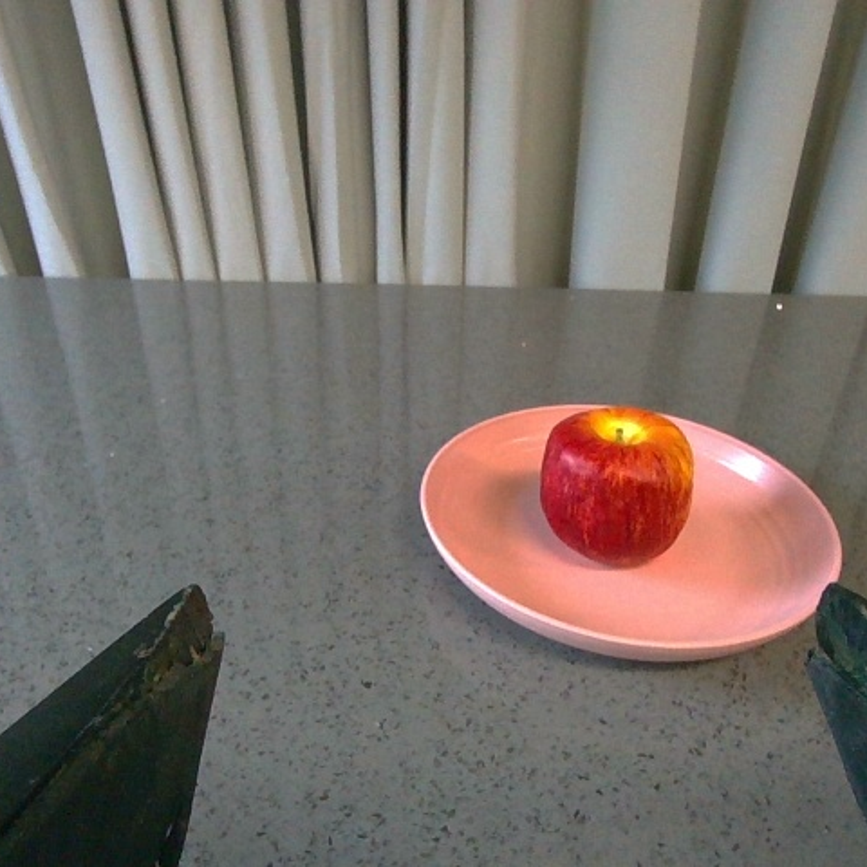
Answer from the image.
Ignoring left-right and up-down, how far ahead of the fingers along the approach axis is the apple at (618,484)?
0.176 m
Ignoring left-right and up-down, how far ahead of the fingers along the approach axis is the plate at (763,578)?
0.176 m
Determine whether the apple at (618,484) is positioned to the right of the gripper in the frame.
yes
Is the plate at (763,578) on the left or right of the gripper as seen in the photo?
right
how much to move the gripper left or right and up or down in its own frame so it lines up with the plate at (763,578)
right by 0.141 m / down by 0.148 m
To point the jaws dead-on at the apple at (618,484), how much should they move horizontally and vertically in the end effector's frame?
right by 0.068 m / down by 0.097 m
